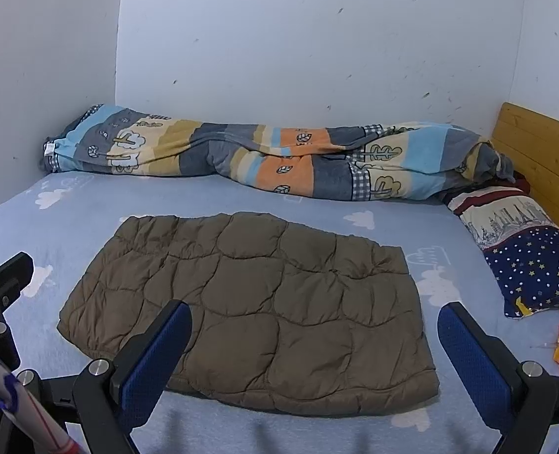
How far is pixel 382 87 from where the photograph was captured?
3.814 ft

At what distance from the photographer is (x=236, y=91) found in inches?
49.13

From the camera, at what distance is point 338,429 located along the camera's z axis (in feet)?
1.04

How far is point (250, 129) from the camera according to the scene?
107.2 centimetres

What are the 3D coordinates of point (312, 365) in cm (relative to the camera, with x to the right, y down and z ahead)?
(3.5, 16.0, 32.6)

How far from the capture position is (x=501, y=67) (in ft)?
3.26

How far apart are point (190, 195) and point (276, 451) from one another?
0.71m

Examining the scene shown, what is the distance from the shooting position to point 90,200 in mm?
779

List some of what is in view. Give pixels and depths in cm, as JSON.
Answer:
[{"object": "blue cloud-print bed", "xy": [73, 220], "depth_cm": 67.8}, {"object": "rolled patterned duvet", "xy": [271, 161], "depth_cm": 91.8}, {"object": "starry pillow", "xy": [538, 260], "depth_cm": 52.6}, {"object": "brown quilted garment", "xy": [251, 309], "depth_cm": 37.2}]

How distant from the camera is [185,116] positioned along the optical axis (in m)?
1.32

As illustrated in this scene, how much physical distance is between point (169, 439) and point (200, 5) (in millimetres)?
1465

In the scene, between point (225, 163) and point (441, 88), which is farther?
point (441, 88)

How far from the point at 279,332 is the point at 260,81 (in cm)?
114.8

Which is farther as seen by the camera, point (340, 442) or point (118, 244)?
point (118, 244)

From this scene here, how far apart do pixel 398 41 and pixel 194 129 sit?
916mm

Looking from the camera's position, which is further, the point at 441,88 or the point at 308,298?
the point at 441,88

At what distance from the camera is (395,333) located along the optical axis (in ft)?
1.20

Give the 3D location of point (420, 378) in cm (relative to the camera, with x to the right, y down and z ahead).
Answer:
(16.7, 18.9, 31.3)
